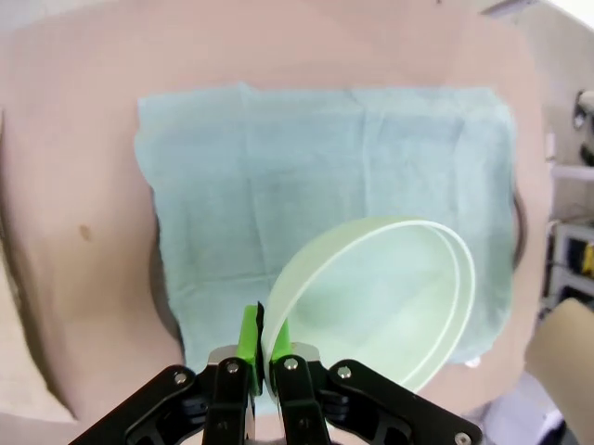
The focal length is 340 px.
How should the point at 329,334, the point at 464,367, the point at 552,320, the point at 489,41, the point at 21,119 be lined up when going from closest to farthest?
1. the point at 329,334
2. the point at 552,320
3. the point at 21,119
4. the point at 489,41
5. the point at 464,367

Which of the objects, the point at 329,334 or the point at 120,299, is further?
the point at 120,299

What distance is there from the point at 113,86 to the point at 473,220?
1.365 ft

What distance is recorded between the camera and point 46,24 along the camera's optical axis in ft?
0.795

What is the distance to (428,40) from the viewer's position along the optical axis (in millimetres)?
323

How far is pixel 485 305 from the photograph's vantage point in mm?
379

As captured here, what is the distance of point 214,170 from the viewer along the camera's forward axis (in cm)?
29.6

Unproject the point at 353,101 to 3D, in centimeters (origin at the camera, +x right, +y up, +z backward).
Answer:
(6.1, 12.4, -30.6)

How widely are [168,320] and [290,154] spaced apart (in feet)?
0.624

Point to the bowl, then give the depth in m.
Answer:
[380,297], 0.170 m

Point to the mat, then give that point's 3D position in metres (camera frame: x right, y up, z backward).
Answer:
(325,168), at (0.034, 0.058, -0.317)

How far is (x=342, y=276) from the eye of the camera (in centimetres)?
16.4

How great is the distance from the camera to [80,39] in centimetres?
25.6

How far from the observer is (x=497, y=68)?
0.345 meters

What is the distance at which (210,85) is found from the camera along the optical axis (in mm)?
291

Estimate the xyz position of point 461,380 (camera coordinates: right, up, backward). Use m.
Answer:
(0.252, -0.222, -0.416)

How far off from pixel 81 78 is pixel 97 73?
19mm

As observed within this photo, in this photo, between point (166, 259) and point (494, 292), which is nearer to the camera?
point (166, 259)

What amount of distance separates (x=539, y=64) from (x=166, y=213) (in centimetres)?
202.8
